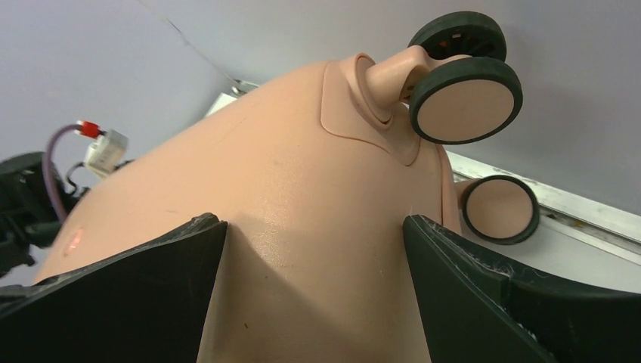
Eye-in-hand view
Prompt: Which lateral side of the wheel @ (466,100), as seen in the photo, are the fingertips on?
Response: Left.

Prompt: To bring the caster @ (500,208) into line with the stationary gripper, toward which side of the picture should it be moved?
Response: Left.

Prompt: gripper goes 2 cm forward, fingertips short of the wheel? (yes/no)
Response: Yes.

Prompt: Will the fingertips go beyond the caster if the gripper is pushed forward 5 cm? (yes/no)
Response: No.

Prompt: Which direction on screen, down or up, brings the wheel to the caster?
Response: Down.

